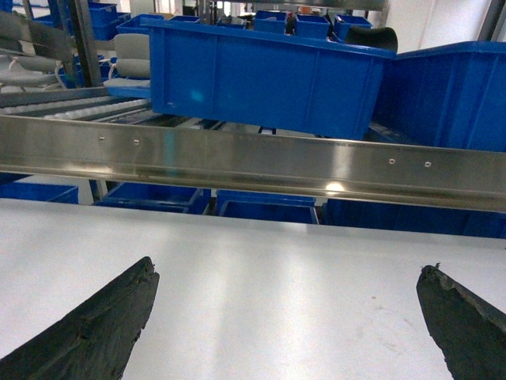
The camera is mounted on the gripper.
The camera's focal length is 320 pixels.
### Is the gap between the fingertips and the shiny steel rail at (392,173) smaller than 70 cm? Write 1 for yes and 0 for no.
1

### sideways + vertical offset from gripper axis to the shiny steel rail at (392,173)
19.4 cm to the right, 14.7 cm down

